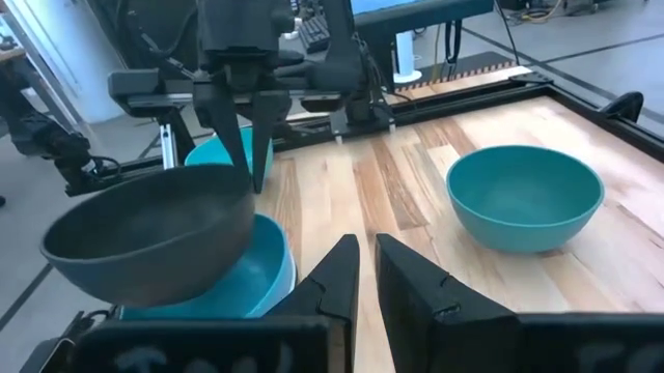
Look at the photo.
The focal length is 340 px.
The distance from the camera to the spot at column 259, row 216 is 33.0 centimeters.
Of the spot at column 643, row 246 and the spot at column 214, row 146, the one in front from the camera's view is the spot at column 643, row 246.
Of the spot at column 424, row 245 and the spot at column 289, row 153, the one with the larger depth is the spot at column 289, row 153.
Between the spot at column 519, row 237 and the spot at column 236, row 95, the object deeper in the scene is the spot at column 519, row 237.
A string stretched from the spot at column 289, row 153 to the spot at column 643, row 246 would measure 53.6 centimeters.
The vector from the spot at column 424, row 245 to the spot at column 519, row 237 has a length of 11.1 centimeters.
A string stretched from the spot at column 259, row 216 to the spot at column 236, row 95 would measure 12.1 centimeters.
